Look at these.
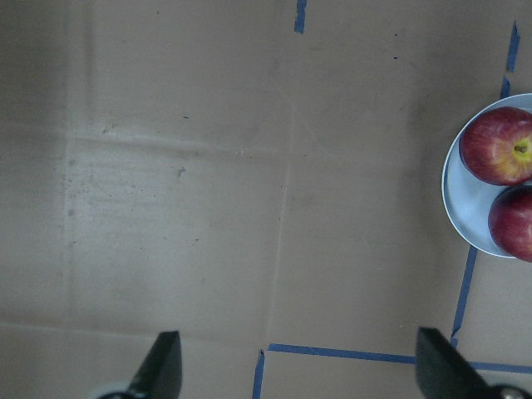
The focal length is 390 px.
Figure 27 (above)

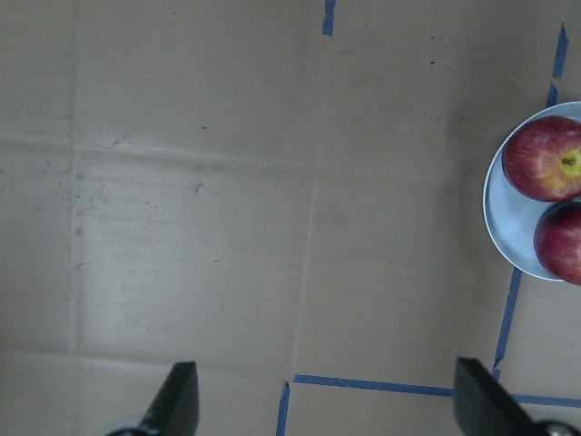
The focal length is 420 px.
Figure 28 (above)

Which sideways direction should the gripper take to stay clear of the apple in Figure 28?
left
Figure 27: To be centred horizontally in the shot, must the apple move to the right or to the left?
left
